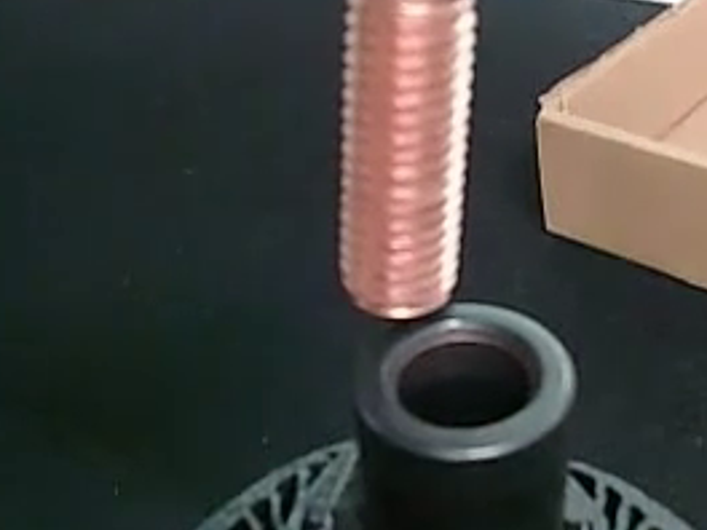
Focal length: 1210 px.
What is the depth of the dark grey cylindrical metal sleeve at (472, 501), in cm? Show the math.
Physical size ≈ 1.8 cm
Edges: (362, 501), (563, 501)
Apparent size = 563 - 362 = 201 px
Distance from the camera = focal length * physical size / apparent size = 1210 * 1.8 / 201 = 10.8 cm
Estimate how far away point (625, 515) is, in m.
0.115
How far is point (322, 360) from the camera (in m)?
0.322
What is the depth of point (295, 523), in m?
0.113
